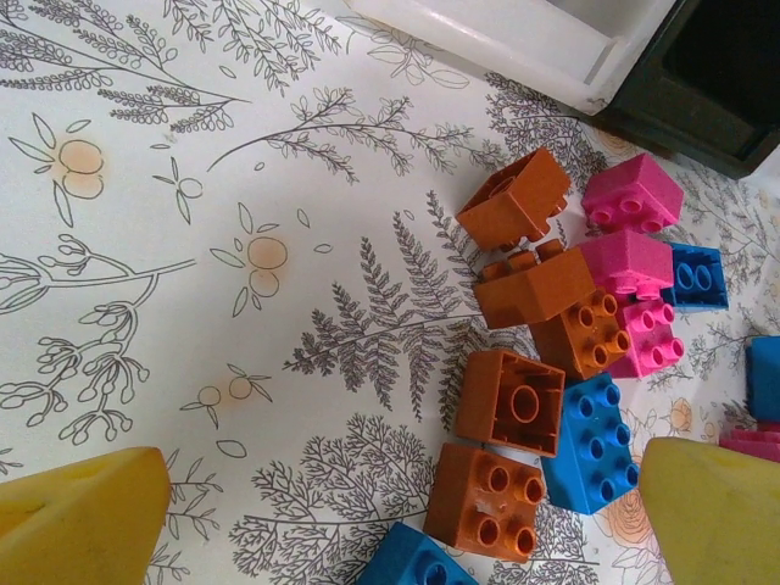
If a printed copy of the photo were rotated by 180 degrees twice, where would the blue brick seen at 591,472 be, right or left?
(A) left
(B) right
(B)
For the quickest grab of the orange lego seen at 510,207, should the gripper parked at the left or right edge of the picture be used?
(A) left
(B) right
(B)
